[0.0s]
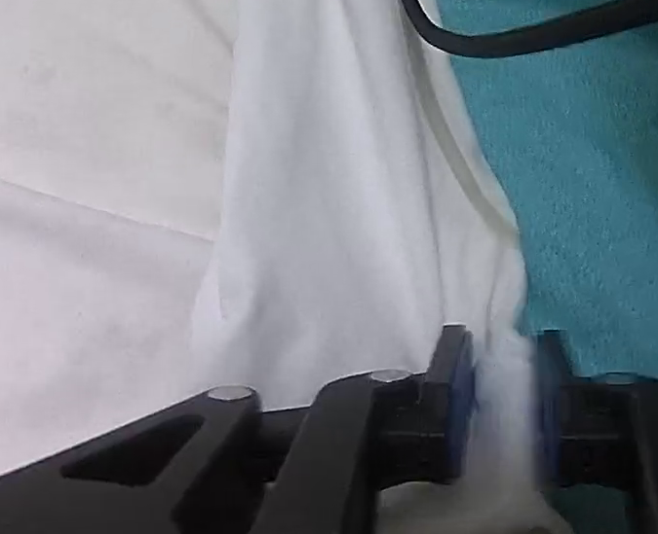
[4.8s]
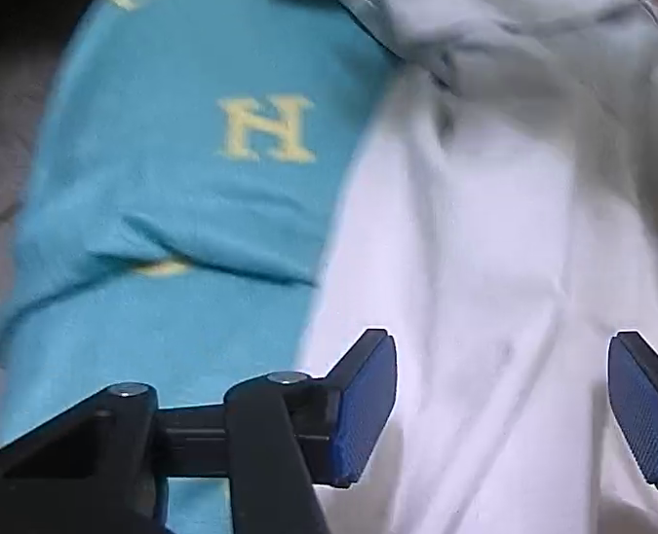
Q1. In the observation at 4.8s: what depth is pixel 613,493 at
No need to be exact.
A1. Its depth is about 21 centimeters.

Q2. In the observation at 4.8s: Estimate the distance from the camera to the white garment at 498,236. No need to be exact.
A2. Looks like 26 centimeters.

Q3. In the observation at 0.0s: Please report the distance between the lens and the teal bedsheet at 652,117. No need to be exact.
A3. Around 21 centimeters.

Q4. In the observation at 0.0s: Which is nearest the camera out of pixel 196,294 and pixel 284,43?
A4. Pixel 196,294, I think.

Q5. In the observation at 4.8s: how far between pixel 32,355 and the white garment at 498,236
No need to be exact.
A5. Approximately 19 centimeters.

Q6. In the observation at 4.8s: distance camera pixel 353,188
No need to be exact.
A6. I'd say 28 centimeters.

